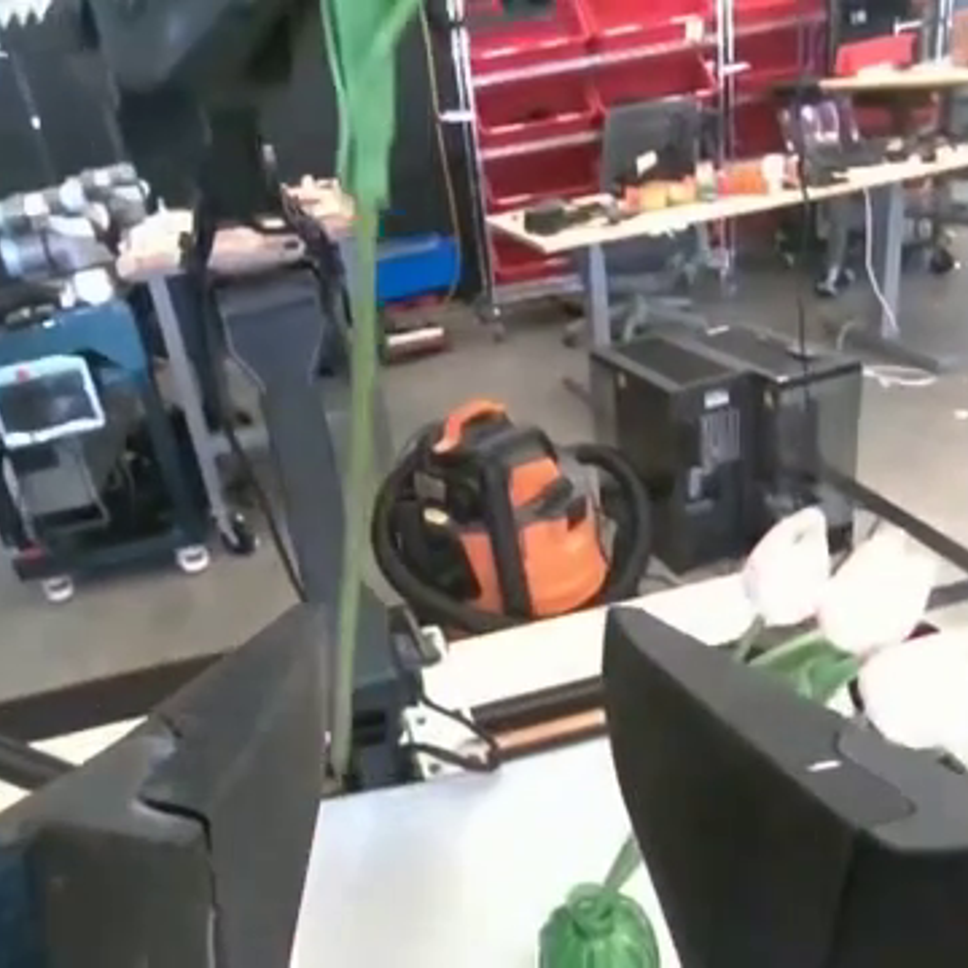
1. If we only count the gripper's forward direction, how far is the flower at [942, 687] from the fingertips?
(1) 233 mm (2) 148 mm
2
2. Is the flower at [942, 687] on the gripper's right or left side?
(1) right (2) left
1
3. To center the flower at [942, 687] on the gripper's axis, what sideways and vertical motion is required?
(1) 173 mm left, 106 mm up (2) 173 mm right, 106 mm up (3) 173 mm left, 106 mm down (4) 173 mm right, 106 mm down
4
